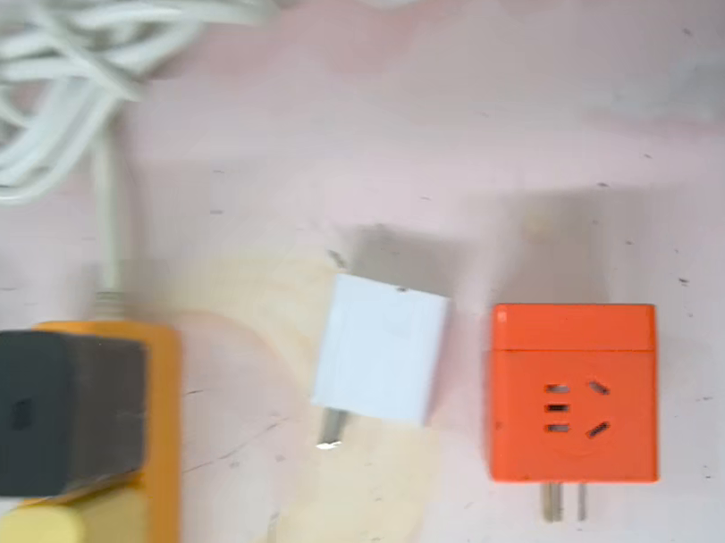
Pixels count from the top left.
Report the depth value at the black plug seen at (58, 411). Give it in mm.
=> 202 mm.
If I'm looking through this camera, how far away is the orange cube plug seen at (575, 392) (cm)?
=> 19.9 cm.
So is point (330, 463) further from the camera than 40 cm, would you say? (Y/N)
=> N.
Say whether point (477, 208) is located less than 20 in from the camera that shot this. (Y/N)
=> Y.
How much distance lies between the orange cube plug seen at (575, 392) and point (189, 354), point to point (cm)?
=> 17.3 cm.
